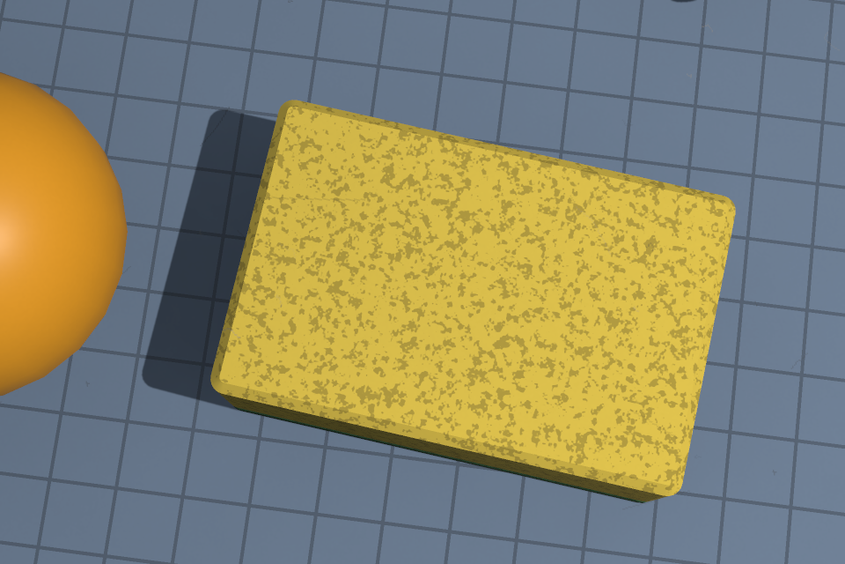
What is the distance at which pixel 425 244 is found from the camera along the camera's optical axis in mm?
303

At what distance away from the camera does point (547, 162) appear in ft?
1.006

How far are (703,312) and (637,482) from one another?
0.119 feet

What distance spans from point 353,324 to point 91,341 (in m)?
0.070

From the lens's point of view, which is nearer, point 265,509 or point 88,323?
point 88,323

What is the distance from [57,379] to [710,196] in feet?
0.481

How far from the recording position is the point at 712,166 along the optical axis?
345 millimetres

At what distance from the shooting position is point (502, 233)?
11.95 inches

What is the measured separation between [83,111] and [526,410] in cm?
12.7

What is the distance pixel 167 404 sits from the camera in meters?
0.334

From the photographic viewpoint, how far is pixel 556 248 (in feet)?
0.994

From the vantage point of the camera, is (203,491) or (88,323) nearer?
(88,323)

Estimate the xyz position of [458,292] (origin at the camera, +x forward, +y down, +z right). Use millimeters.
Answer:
(301, 2, 7)

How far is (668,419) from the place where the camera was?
11.69 inches

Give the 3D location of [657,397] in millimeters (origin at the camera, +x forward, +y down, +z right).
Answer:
(298, 23, 46)

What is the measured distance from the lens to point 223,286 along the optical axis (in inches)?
13.33

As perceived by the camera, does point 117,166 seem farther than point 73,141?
Yes
